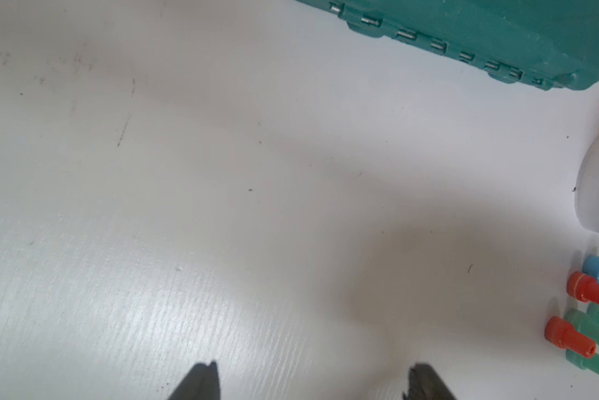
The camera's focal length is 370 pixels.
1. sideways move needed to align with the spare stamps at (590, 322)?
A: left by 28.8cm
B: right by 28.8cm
B
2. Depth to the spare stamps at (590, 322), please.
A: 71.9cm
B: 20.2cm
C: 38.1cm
C
